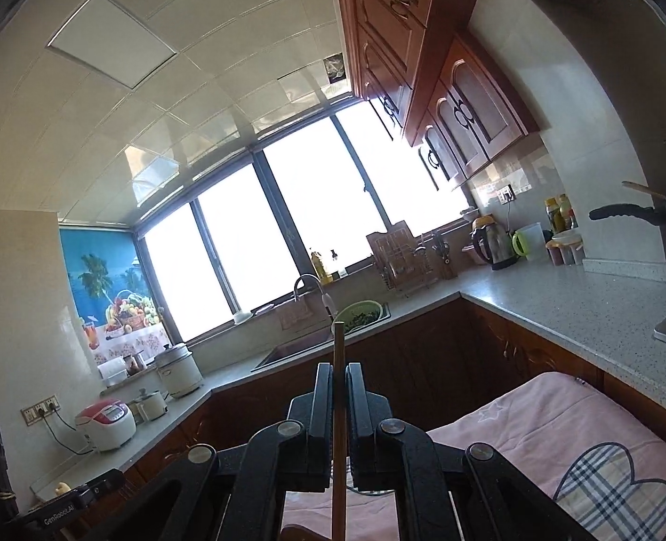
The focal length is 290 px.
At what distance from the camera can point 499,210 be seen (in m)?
1.63

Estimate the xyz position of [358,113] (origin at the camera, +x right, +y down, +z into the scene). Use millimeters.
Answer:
(196, -1248, 2044)

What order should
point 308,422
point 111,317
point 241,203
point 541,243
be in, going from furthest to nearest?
1. point 241,203
2. point 111,317
3. point 541,243
4. point 308,422

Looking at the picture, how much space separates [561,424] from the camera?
0.30m

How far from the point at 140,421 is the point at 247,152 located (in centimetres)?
202.4

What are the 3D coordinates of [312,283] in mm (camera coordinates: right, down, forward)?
(-141, 88, 1969)

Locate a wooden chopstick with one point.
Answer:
[338, 444]

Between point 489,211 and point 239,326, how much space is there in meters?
1.99

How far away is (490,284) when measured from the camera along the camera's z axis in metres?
1.10

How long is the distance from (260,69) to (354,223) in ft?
4.10

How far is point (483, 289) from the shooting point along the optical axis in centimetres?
109.5

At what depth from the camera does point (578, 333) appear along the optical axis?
42.4cm

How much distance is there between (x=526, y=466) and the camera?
270mm

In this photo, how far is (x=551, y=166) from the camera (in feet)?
3.03

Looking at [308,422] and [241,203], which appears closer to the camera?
[308,422]

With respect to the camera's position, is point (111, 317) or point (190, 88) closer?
point (190, 88)

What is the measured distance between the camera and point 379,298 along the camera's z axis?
1830mm

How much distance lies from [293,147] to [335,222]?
0.70 m
